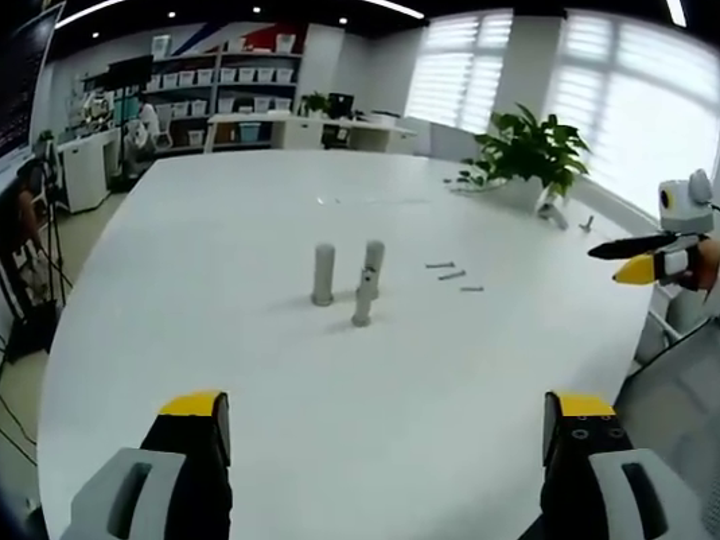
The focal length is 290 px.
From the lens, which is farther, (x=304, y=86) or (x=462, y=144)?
(x=304, y=86)

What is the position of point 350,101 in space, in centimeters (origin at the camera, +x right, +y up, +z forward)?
(-16.5, 229.2, 341.0)

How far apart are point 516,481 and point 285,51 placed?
5581 mm

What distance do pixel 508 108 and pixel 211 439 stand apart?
3.297 m

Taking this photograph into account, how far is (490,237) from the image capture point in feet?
1.814

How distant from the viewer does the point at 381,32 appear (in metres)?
4.249

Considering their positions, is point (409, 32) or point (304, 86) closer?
point (409, 32)

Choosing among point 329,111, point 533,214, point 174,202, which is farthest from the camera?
point 329,111

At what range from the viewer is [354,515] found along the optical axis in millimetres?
133

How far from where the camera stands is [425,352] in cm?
26.8

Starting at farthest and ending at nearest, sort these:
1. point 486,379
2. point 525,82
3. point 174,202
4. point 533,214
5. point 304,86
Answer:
point 304,86 → point 525,82 → point 533,214 → point 174,202 → point 486,379

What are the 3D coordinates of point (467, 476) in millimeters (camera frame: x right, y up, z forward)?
(77, -154, 160)

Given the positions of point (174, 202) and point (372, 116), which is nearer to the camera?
point (174, 202)

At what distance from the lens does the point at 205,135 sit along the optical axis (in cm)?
403.8

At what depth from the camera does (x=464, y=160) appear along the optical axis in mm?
909

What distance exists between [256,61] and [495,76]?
3.889 m

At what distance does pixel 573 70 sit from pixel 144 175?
317.2 cm

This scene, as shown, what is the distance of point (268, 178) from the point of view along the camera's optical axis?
0.662 m

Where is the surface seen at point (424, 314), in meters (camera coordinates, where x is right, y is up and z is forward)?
(0.073, -0.051, 0.317)

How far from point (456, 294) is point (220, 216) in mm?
406

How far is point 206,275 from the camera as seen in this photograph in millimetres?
315

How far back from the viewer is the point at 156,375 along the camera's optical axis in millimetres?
189

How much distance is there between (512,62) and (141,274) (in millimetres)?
3459
